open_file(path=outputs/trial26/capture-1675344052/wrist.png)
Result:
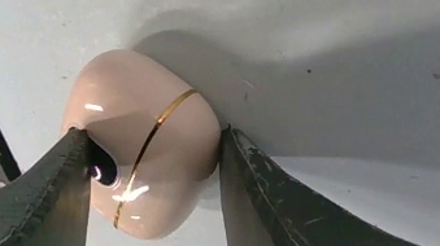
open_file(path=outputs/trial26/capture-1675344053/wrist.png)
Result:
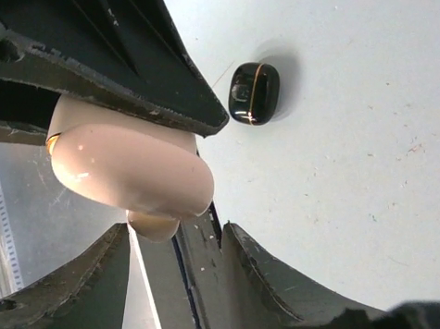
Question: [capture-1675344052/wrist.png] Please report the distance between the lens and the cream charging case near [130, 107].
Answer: It's about 141 mm away.

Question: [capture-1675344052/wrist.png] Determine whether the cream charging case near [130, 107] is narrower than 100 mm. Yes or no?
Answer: yes

